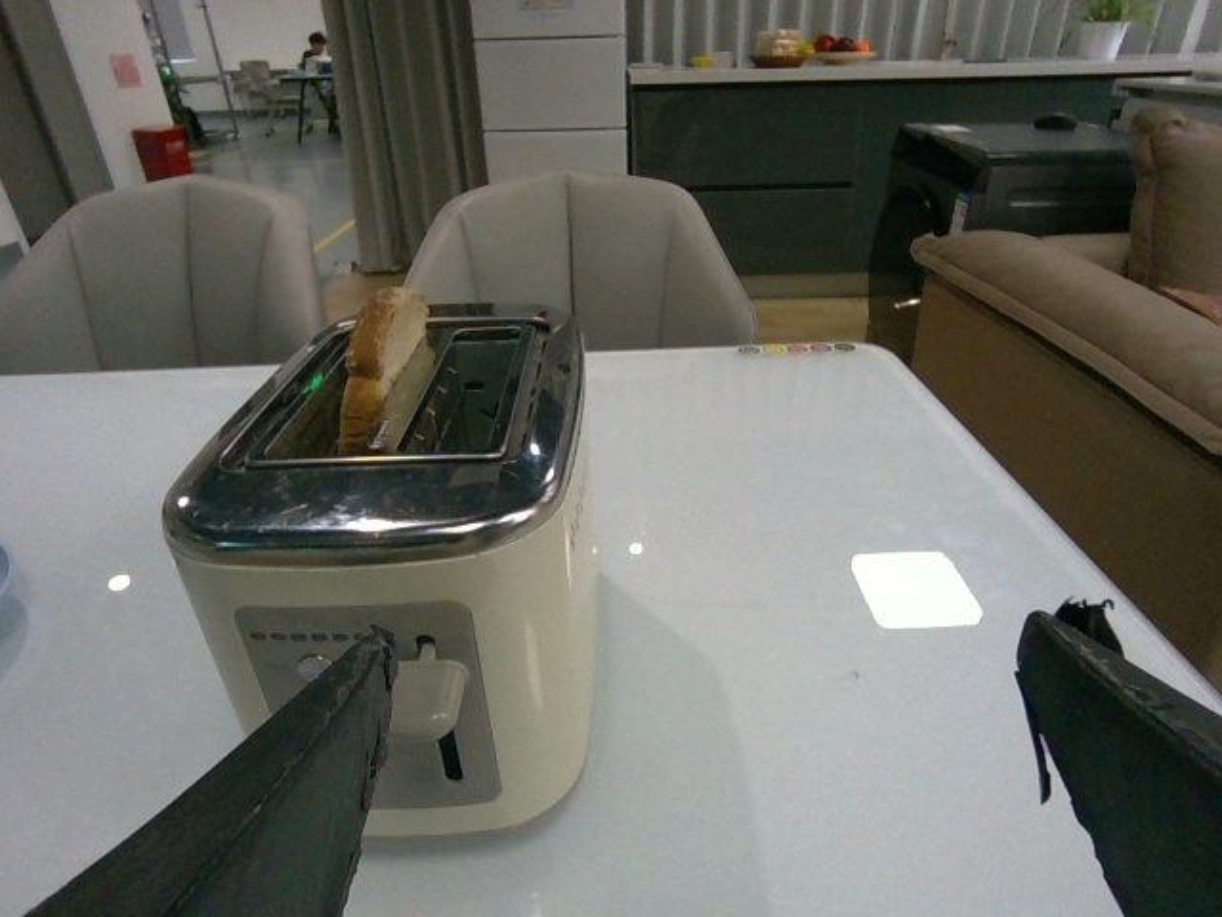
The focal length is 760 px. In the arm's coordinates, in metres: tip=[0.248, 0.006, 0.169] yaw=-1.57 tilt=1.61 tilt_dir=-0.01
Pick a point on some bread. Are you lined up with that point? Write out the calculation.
Bread: pixel (384, 365)
Spot straight below the gripper: below the image
Error right in the image ~ -0.111 m
Error up in the image ~ 0.240 m
Image right, in the arm's axes = (cos(yaw), sin(yaw)) = (cos(-1.57), sin(-1.57)) = (0.001, -1.000)
Image up, in the arm's axes = (-sin(yaw), cos(yaw)) = (1.000, 0.001)
Move = error right * image right + error up * image up = -0.111 * (0.001, -1.000) + 0.240 * (1.000, 0.001) = (0.240, 0.111) m
Goal = tip + move = (0.248, 0.006) + (0.240, 0.111) = (0.488, 0.117) m
Length of the move = sqrt(0.240**2 + 0.111**2) = 0.264 m
Lined up (within 0.02 m)? 0.264 >= 0.02, so no
